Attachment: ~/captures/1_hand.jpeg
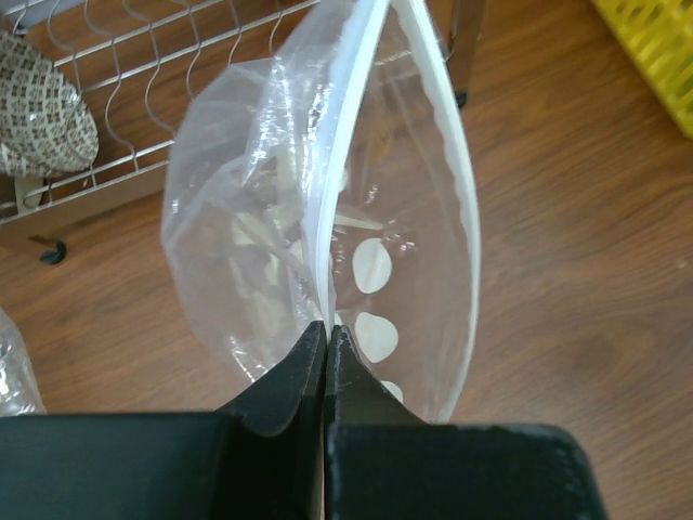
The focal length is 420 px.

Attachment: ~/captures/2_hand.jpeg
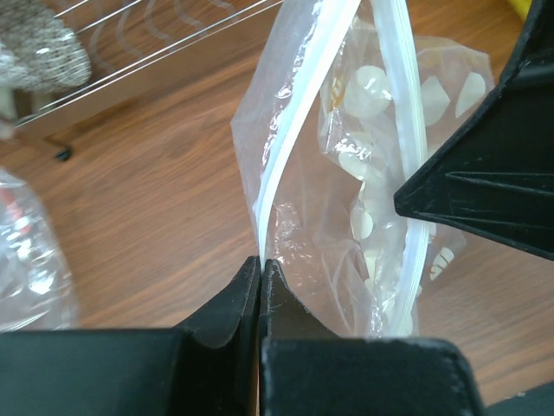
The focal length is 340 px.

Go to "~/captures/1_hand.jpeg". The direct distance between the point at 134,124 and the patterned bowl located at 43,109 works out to 7.5cm.
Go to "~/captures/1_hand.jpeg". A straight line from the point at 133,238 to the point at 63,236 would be 7.1cm long.
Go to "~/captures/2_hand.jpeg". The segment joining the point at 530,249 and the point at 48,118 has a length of 43.0cm.
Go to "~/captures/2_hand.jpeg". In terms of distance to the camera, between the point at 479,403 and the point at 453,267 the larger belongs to the point at 453,267.
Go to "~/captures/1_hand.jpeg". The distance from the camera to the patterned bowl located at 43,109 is 34.0cm.
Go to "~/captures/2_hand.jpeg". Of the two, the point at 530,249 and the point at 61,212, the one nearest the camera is the point at 530,249.
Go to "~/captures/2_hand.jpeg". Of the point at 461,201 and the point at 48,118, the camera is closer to the point at 461,201.
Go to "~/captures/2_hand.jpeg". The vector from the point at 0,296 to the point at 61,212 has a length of 11.0cm.
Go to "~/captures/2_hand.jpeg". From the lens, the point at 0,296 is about 36.6cm away.
